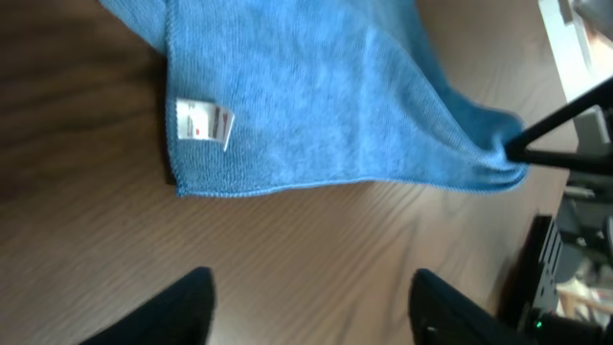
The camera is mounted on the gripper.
Cutting the print down the middle and keeping only the right piece, would you still have most of the small white tag near (205, 120)?
Options: no | yes
=> no
Would pulling the small white tag near (205, 120) to the right bring it closer to the centre of the photo?
Options: yes | no
=> yes
